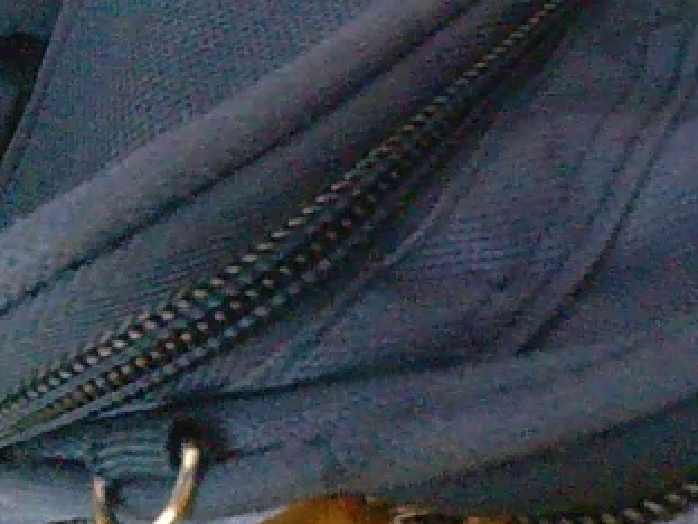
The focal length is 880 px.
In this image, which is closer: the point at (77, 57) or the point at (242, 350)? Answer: the point at (242, 350)
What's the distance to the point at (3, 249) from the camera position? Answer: 8.1 centimetres
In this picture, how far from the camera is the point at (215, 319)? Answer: 9.2 centimetres
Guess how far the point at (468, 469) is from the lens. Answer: 8.0 centimetres
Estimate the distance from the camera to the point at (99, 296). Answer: 8.5 centimetres
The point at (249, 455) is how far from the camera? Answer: 9.0 centimetres
